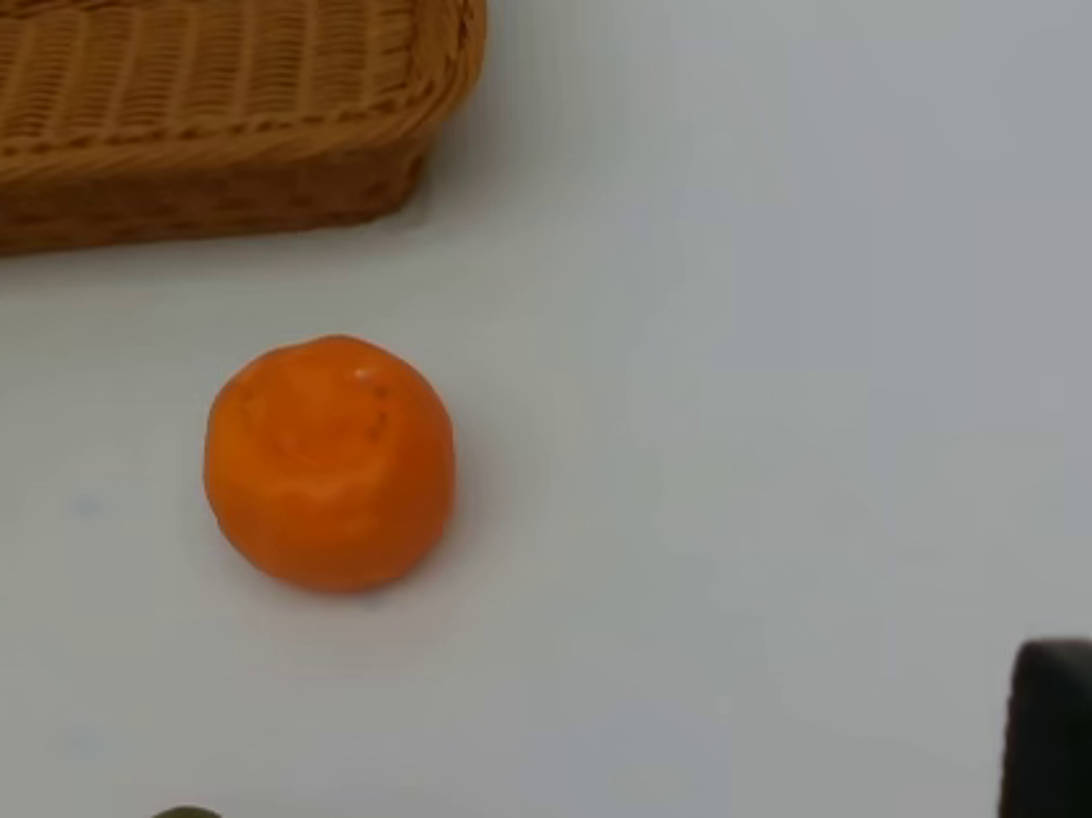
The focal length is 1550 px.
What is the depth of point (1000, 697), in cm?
39.6
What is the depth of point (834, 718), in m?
0.399
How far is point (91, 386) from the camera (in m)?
0.514
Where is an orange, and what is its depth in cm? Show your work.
Location: (329, 464)
Endpoints: (331, 337), (331, 591)
Apparent size = 591 - 337 = 254 px
Real size ~ 7.1 cm
Distance = focal length * real size / apparent size = 1550 * 7.1 / 254 = 43.3 cm
